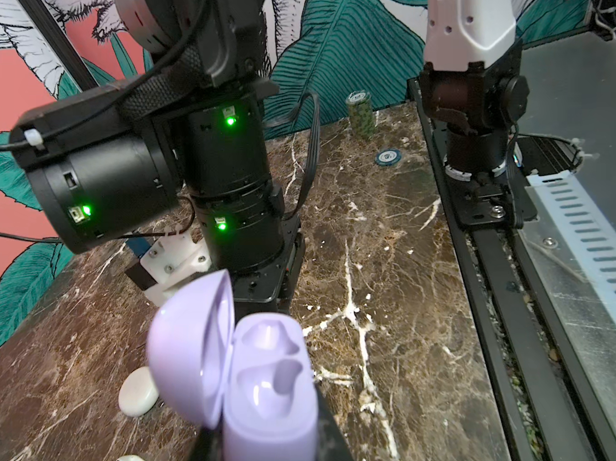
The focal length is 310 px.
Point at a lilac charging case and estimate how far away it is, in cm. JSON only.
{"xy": [198, 367], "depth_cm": 6.3}
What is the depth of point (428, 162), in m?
0.449
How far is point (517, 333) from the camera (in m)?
0.265
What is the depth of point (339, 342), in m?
0.317
